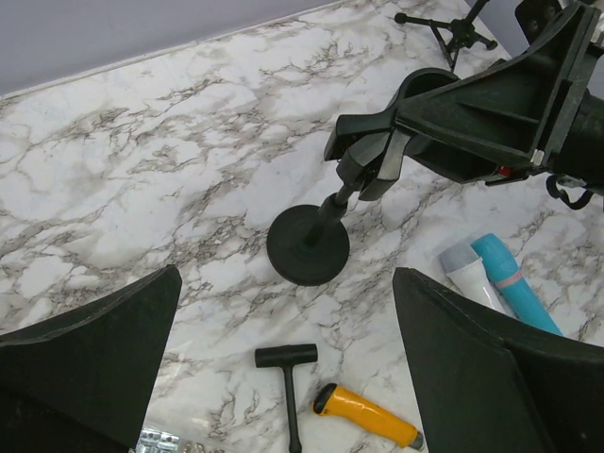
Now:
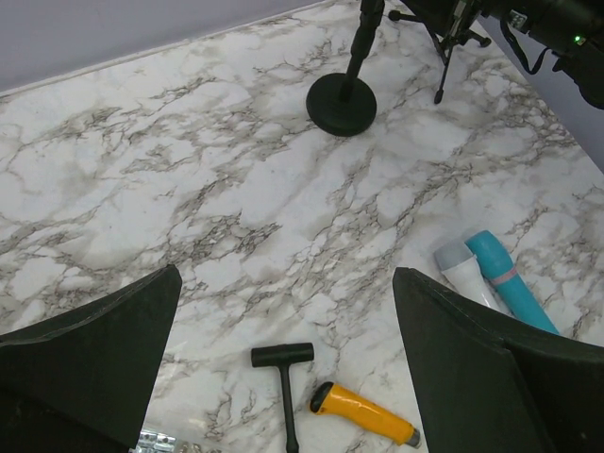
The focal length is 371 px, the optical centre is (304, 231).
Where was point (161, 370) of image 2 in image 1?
[165, 369]
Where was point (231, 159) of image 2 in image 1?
[237, 161]
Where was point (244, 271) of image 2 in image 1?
[249, 271]
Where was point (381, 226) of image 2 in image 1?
[386, 228]
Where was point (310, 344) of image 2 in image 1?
[314, 346]
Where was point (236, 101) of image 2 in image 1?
[242, 102]
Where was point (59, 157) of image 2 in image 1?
[67, 157]
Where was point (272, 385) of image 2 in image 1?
[275, 386]
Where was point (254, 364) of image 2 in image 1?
[257, 365]
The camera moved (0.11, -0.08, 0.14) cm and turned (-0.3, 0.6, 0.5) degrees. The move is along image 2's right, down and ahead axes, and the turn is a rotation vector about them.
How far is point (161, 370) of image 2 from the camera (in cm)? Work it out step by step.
In image 1: (165, 369)
Lens distortion: small
With the camera's turn undone = (165, 369) rotated by (0.3, -0.6, -0.5) degrees = (162, 369)
Shift in x = 162 - 161 = 1 px, too small to triangulate
Estimated depth ~ 41.3 cm
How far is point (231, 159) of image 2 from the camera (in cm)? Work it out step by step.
In image 1: (237, 161)
Lens distortion: small
With the camera's turn undone = (237, 161) rotated by (0.3, -0.6, -0.5) degrees = (232, 159)
Shift in x = 232 - 231 = 1 px, too small to triangulate
Estimated depth ~ 51.5 cm
